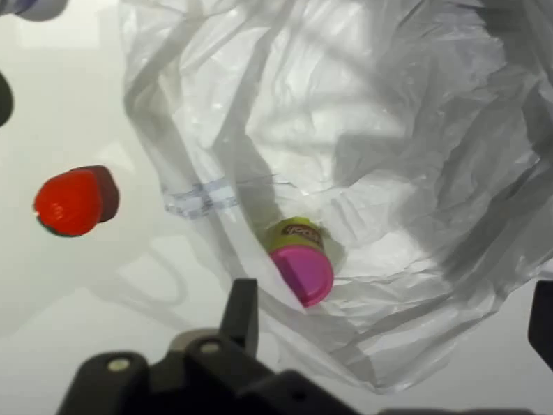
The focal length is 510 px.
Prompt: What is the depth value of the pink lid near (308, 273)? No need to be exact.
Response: 34 centimetres

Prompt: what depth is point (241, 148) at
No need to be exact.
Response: 34 centimetres

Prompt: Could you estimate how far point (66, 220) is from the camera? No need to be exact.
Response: 34 centimetres

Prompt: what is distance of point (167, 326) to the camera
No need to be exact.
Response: 46 centimetres

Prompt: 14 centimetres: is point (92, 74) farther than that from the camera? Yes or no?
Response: yes

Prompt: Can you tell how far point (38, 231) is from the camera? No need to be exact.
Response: 42 centimetres

